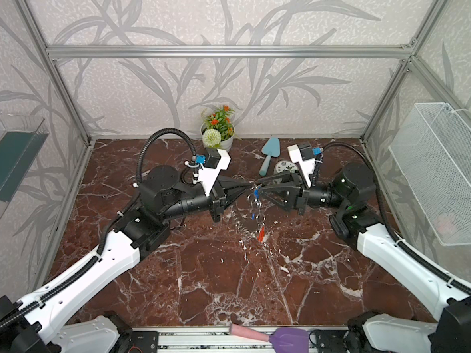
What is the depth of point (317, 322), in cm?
79.3
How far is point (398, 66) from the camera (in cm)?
103.2
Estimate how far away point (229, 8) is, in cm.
89.0
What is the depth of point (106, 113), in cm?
119.6
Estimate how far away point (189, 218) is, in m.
1.00
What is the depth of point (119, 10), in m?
0.89
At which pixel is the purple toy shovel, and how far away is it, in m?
(292, 344), 0.752 m
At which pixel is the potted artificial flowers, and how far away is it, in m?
(217, 130), 1.051 m
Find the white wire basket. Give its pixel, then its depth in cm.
(461, 200), 79.0 cm
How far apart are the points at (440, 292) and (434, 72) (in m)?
0.74
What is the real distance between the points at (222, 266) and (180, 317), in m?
0.18
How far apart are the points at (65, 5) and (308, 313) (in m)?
1.13
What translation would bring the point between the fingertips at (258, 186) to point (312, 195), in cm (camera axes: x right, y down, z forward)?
11.2, 1.6, -3.3
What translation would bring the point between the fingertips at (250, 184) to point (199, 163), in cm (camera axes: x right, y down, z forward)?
-10.5, -4.7, -7.5
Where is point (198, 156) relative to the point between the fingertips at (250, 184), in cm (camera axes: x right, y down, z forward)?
-10.7, -5.8, -9.0
